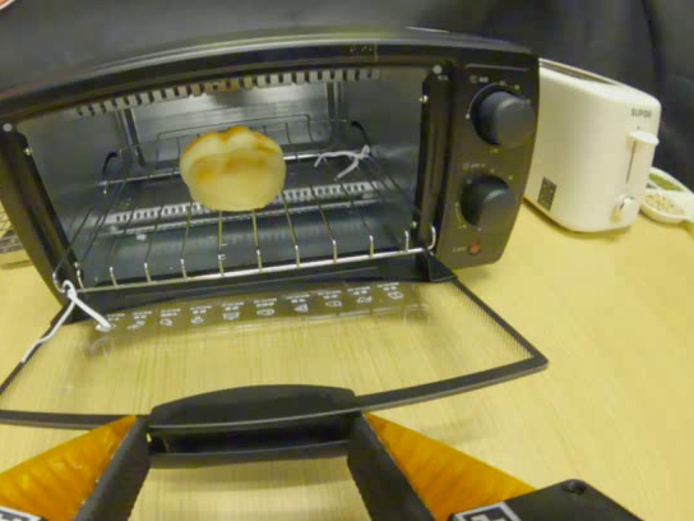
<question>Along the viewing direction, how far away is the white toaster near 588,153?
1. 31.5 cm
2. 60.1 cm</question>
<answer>1</answer>
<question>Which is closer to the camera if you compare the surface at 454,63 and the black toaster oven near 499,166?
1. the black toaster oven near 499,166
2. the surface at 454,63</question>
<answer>2</answer>
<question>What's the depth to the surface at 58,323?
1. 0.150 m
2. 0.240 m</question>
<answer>2</answer>
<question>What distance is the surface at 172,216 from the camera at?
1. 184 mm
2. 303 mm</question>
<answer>2</answer>
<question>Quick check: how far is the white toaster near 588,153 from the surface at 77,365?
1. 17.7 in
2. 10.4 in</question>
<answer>1</answer>
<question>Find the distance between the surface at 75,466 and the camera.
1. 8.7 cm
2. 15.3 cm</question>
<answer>1</answer>
